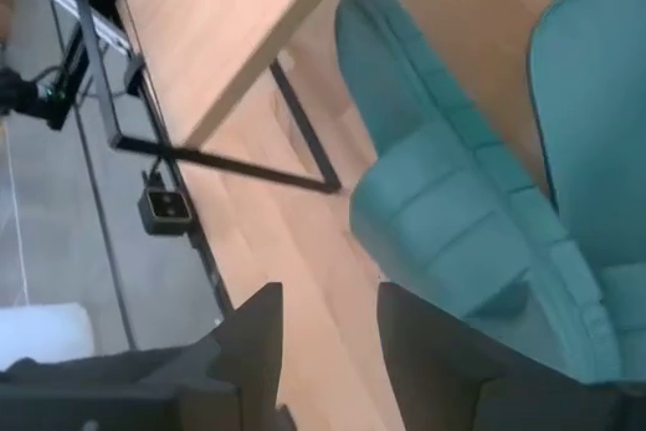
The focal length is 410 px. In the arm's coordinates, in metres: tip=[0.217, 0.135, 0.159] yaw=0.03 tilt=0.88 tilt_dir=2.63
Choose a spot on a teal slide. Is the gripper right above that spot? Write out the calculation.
Teal slide: pixel (487, 236)
Where the gripper would land: (455, 281)
Offset right in the image ≈ 0.012 m
Offset up in the image ≈ 0.018 m
Image right, in the arm's axes = (cos(yaw), sin(yaw)) = (cos(0.03), sin(0.03)) = (1.000, 0.030)
Image up, in the arm's axes = (-sin(yaw), cos(yaw)) = (-0.030, 1.000)
Move = offset right × image right + offset up × image up = 0.012 × (1.000, 0.030) + 0.018 × (-0.030, 1.000) = (0.011, 0.018) m
Target = tip + move = (0.217, 0.135) + (0.011, 0.018) = (0.228, 0.153) m
Length of the move = √(0.011² + 0.018²) = 0.021 m
Lined up (within 0.02 m)? 0.021 ≥ 0.02, so no
